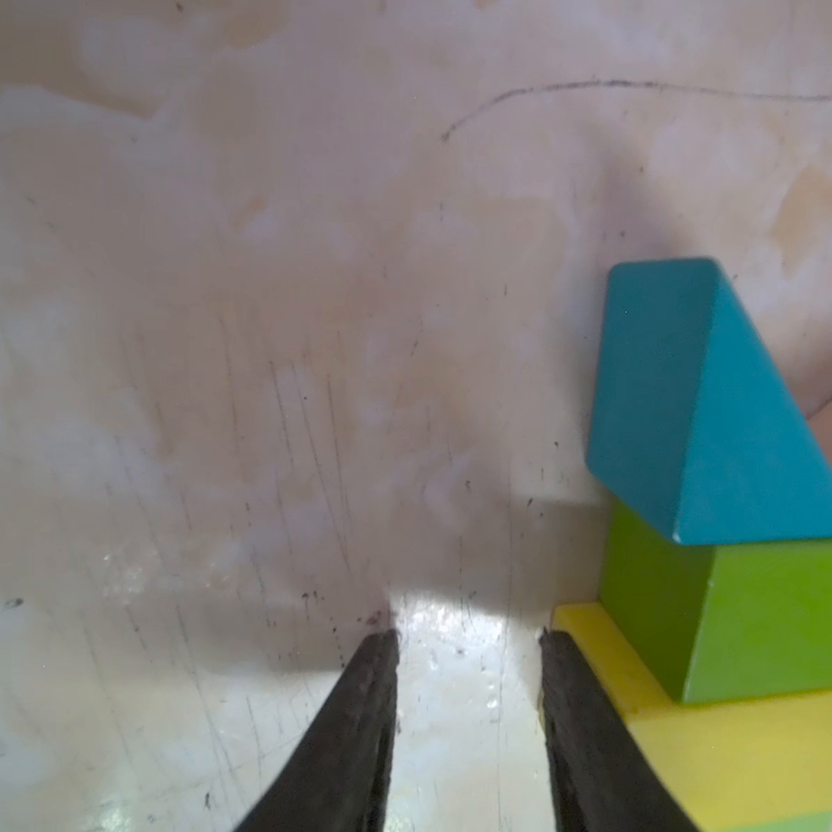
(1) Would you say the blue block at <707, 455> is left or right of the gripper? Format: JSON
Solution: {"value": "right"}
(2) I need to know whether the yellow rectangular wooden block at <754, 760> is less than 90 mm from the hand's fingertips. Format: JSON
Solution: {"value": true}
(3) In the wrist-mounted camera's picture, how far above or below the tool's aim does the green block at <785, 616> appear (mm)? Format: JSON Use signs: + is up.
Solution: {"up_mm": 19}
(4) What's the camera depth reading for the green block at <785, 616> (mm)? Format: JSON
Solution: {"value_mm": 82}
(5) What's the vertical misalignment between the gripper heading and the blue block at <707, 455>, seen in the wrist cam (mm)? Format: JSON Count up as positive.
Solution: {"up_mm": 48}
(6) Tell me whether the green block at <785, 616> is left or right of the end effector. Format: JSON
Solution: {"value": "right"}
